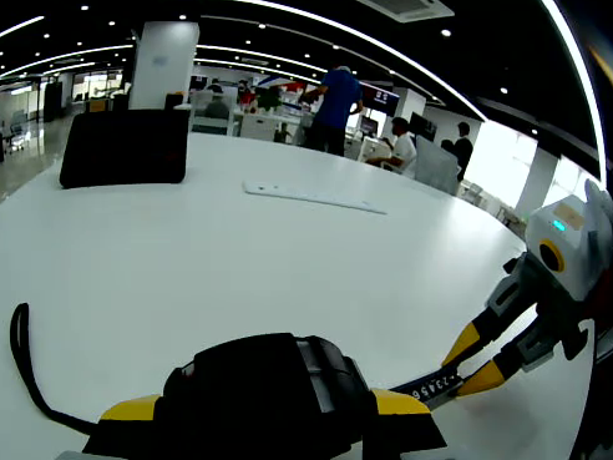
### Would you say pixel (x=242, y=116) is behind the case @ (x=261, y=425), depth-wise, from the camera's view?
Yep

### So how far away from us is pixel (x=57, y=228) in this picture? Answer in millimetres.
Around 209 millimetres.

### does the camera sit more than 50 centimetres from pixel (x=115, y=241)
Nope

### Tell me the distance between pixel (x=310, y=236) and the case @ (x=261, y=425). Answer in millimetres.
Around 299 millimetres, point to point.

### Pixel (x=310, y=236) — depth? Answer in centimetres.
Maybe 34.9 centimetres.

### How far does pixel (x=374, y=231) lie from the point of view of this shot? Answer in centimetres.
Approximately 43.4 centimetres.

